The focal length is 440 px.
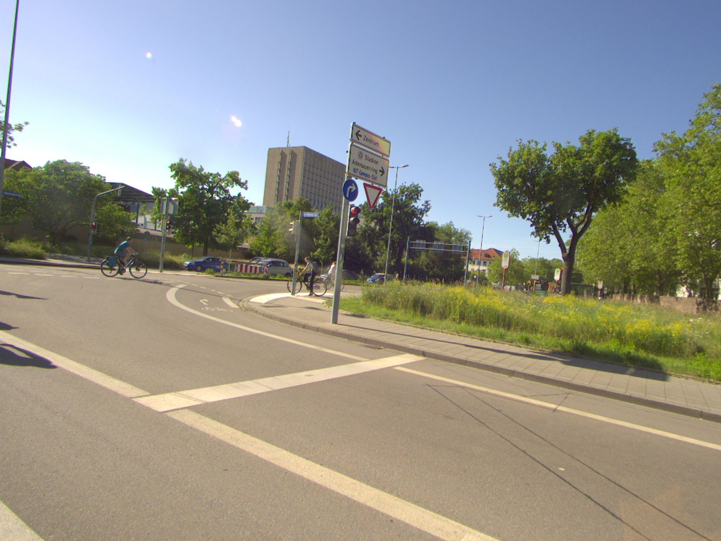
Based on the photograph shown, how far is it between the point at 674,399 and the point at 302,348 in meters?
6.75

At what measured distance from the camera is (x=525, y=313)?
1464 centimetres

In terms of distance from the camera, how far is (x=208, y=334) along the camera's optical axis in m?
9.28

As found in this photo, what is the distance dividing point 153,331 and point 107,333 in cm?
91

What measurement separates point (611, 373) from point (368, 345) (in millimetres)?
5257

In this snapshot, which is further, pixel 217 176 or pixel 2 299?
pixel 217 176

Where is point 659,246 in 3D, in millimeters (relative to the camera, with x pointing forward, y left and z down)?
(35168, -24482, -1902)

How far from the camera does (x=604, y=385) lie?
7900mm

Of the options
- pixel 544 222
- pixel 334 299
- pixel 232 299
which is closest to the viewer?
pixel 232 299

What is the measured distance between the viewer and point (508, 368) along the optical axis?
865 cm

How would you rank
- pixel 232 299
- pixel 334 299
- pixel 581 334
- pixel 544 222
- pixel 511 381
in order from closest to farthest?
pixel 511 381 < pixel 581 334 < pixel 232 299 < pixel 334 299 < pixel 544 222

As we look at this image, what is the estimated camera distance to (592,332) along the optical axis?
12.0 m

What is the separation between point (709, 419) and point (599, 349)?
13.9 ft

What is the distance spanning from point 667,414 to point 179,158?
5404cm

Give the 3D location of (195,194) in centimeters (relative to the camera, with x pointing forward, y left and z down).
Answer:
(5213, 1874, -825)

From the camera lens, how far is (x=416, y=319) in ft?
45.0

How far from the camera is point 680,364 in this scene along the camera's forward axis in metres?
9.64

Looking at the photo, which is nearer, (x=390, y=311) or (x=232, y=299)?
(x=390, y=311)

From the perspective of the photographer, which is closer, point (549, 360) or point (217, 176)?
point (549, 360)

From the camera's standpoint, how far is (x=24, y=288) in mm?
12752

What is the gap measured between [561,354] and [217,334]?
801 centimetres

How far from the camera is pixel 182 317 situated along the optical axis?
36.5 feet

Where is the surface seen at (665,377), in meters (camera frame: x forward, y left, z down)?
(9.17, -6.57, 2.21)
